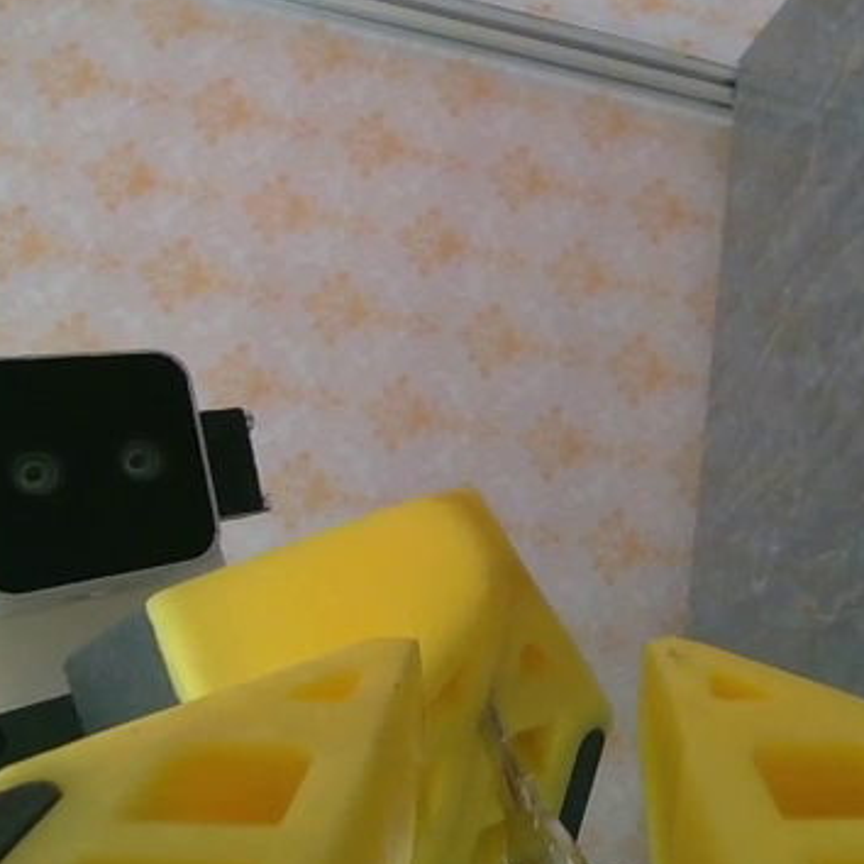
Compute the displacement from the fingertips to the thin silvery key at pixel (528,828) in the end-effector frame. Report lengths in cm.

left by 0.1; down by 3.1; forward by 0.7

